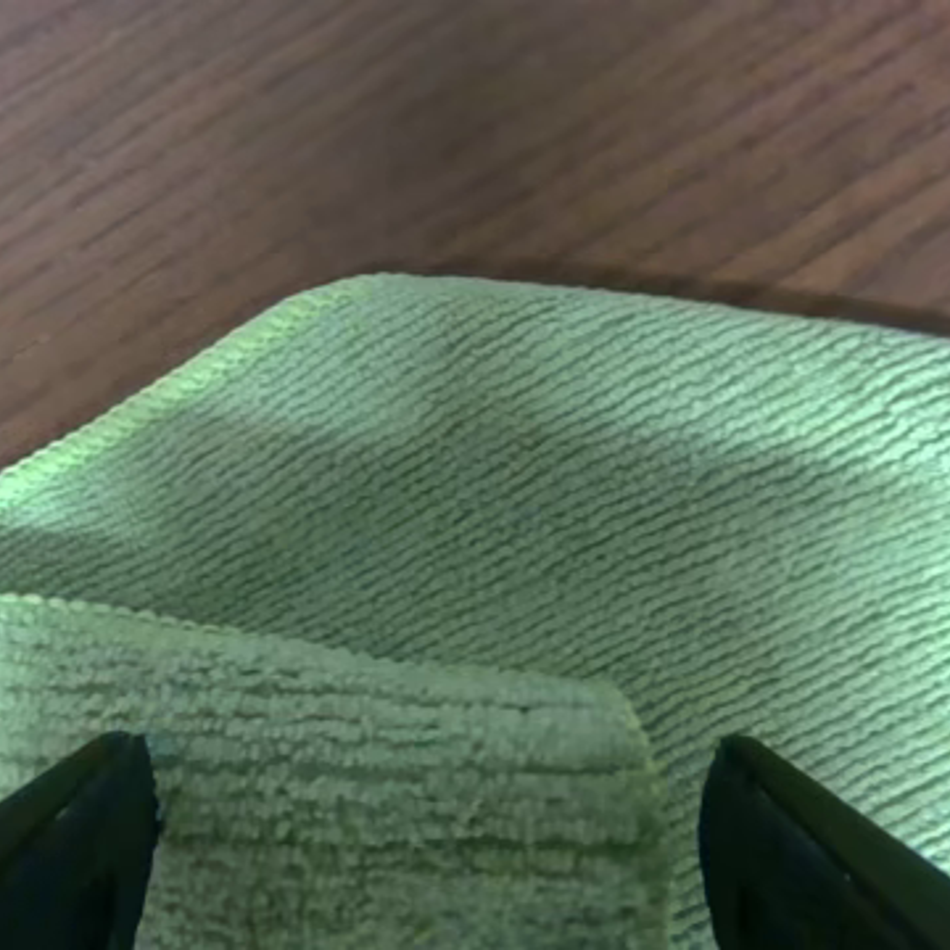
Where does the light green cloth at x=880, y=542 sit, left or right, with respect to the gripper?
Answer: right
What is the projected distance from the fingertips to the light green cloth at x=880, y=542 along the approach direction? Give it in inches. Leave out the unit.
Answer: 1
